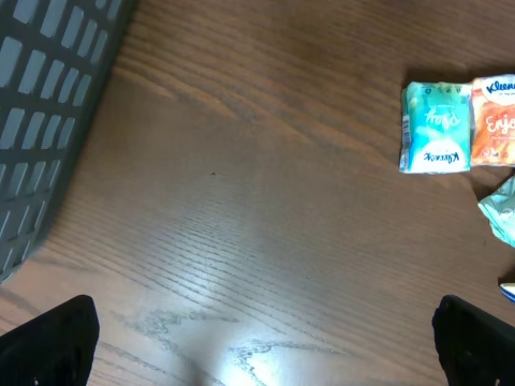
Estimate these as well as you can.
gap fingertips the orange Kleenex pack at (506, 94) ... 0.294 metres
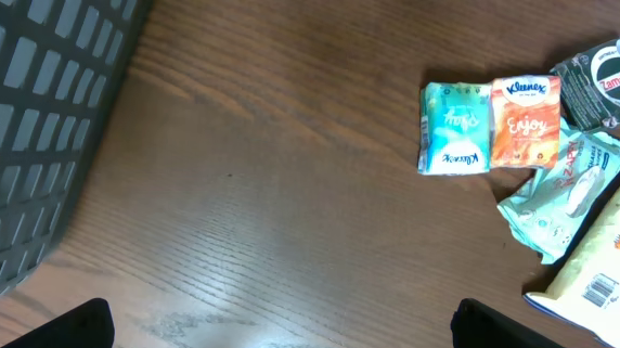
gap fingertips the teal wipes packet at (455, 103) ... 0.259 metres
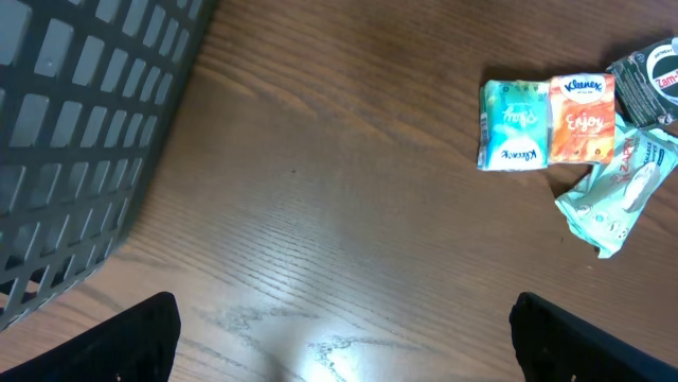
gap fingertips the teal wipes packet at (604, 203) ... 0.289 metres
